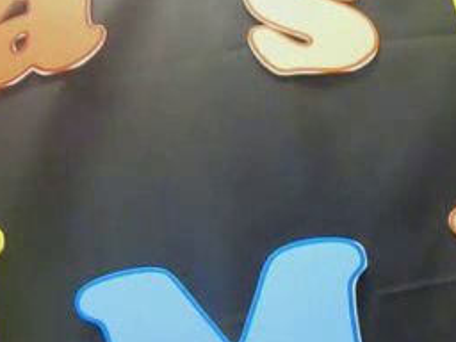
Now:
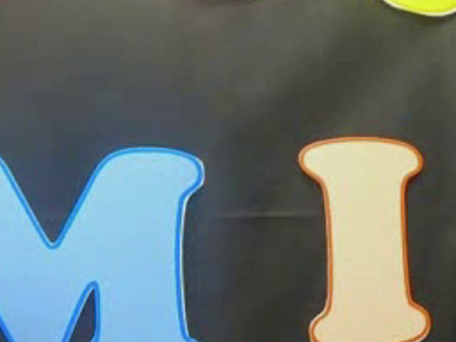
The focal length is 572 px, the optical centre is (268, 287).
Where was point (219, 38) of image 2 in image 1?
[346, 118]
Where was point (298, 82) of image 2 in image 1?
[430, 147]
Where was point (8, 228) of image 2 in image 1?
[191, 338]
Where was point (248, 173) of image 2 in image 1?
[405, 246]
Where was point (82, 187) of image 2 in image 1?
[253, 288]
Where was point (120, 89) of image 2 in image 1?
[267, 185]
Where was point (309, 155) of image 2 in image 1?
out of view
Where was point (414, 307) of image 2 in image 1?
out of view
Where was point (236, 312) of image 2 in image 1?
out of view
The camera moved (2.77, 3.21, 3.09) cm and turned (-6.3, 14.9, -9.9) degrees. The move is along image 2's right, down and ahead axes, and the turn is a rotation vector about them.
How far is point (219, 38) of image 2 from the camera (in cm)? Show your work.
Same point in image 1: (346, 118)
Lens distortion: too large to triangulate
Depth by eye: about 61.0 cm
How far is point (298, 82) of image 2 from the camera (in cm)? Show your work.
Same point in image 1: (430, 147)
Lens distortion: too large to triangulate
Depth by eye: about 63.6 cm
